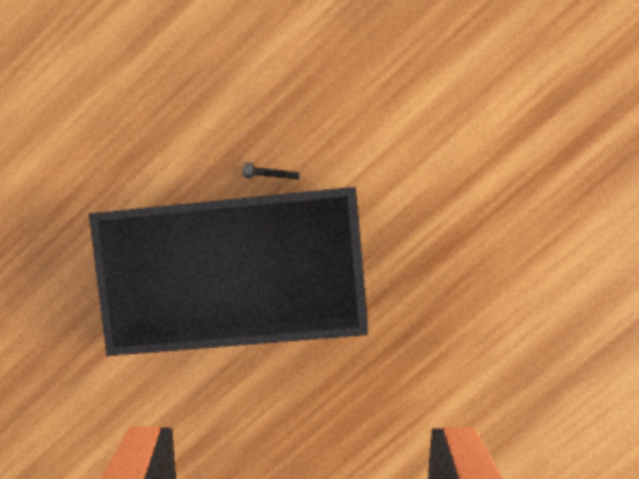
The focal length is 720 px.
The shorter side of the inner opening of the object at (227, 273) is 1.5 inches.
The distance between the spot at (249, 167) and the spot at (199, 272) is 1.5 inches.
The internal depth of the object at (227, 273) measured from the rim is 1.0 inches.
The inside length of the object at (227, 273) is 3.0 inches.
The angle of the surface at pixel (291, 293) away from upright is 90°.
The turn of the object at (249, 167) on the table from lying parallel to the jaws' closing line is 6°.
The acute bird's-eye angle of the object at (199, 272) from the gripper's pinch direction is 6°.
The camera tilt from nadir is 4°.
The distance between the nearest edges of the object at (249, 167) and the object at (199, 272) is 0.2 inches.
